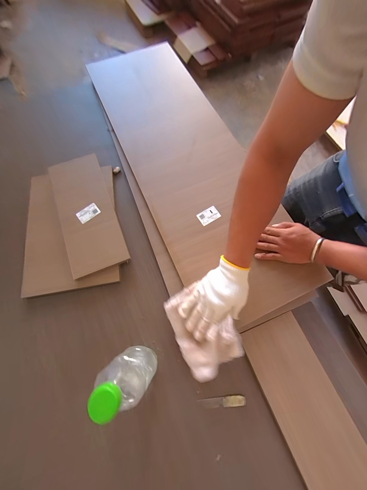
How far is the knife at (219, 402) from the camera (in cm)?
42.8
